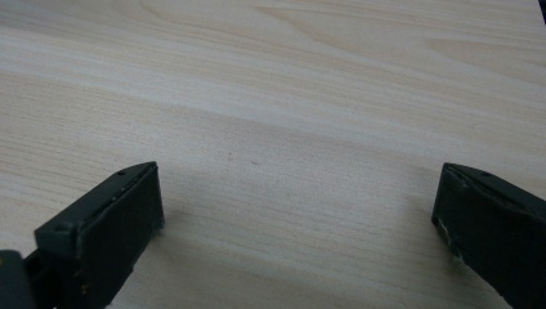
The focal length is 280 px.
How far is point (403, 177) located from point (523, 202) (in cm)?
4.6

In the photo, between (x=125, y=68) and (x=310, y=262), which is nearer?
(x=310, y=262)

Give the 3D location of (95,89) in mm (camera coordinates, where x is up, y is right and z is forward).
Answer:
(29, -79, 124)

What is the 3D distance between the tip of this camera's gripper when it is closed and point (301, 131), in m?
0.016

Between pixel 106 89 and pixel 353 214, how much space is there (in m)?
0.117

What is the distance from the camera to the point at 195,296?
87 mm

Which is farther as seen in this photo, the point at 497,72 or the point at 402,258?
the point at 497,72

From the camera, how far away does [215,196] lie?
10.2cm

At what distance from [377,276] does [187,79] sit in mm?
110

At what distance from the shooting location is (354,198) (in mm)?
103

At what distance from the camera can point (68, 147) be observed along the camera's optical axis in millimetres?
110

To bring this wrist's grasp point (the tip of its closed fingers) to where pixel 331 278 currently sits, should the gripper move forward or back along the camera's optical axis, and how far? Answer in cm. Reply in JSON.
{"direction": "back", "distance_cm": 2.3}

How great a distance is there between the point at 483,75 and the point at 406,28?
44 mm

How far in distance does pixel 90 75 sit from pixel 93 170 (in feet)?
0.164

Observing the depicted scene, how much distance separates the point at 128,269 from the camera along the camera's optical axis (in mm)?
67

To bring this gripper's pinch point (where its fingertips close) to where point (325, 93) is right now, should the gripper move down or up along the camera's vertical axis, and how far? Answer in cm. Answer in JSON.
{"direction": "up", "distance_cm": 3.4}

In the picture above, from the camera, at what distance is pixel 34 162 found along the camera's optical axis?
107 mm

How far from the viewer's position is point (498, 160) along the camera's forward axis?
112 millimetres

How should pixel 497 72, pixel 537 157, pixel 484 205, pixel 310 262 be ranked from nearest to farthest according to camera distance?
1. pixel 484 205
2. pixel 310 262
3. pixel 537 157
4. pixel 497 72

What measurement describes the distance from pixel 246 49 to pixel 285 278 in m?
0.104

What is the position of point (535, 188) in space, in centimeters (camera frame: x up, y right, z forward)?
(-1.3, 10.1, 10.7)

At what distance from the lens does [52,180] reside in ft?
0.341

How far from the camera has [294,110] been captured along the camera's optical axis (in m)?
0.121

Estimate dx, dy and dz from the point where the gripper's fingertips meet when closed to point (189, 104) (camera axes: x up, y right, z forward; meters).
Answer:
(0.028, -0.044, 0.008)

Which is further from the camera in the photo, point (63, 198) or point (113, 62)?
point (113, 62)

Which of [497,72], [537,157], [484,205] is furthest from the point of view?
[497,72]

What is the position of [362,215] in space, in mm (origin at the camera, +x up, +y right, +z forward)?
(-22, 32, 100)
